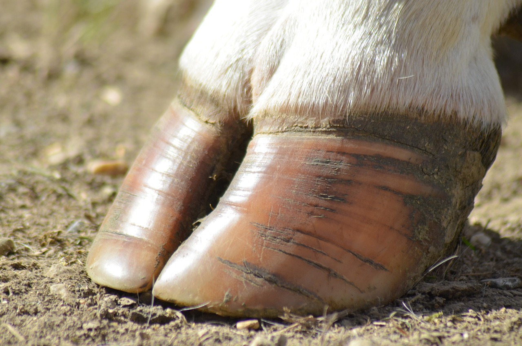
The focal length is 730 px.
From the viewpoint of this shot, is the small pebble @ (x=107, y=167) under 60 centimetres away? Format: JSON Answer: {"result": true}
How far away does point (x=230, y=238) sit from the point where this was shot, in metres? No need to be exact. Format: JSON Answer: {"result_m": 0.18}
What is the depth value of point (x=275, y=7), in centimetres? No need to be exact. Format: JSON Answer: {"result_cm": 19}
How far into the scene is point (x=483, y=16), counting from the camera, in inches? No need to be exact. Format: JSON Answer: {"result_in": 7}
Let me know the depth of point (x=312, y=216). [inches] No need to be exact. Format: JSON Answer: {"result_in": 7}
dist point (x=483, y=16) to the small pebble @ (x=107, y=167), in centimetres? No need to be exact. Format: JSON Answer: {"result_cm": 15}
